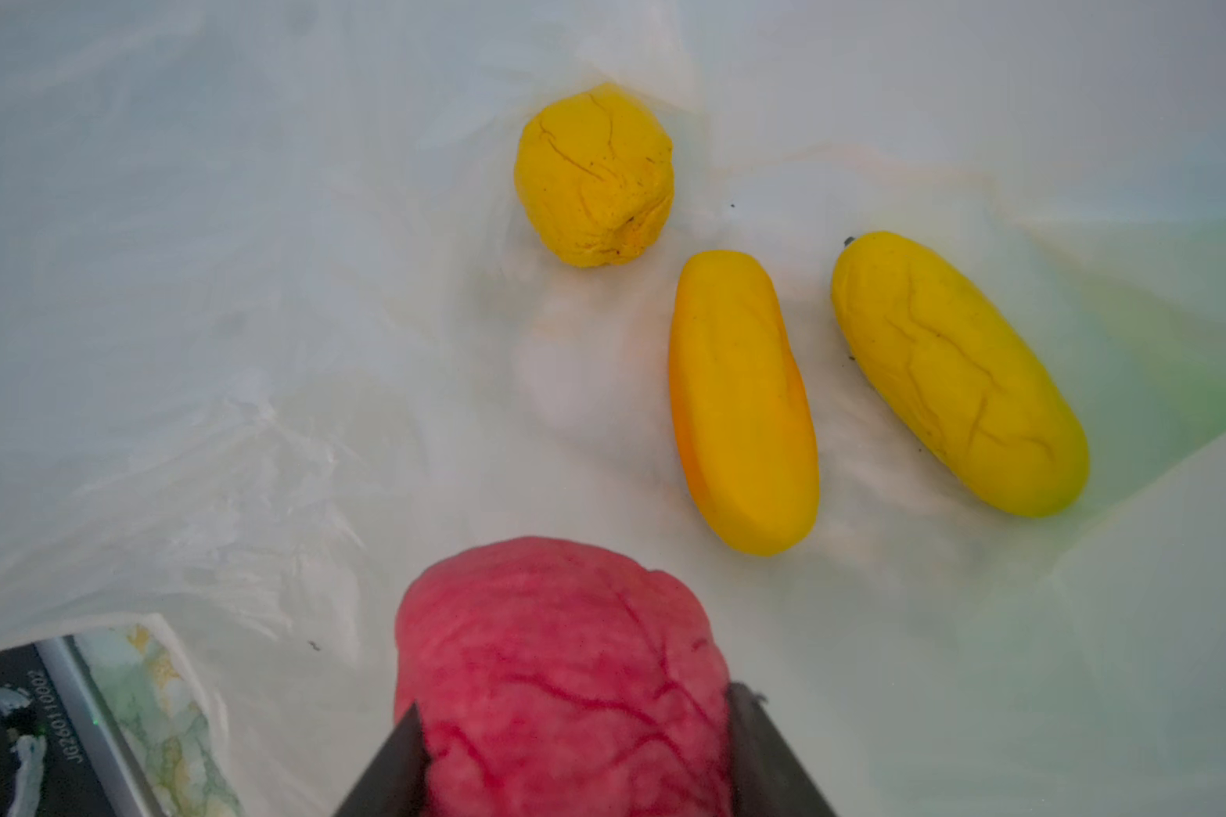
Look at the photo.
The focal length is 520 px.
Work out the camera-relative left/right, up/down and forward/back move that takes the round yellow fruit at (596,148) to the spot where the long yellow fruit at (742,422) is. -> 53 millimetres right, then 109 millimetres down, then 29 millimetres back
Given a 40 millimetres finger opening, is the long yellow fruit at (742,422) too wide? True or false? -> True
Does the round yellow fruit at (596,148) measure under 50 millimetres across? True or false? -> False
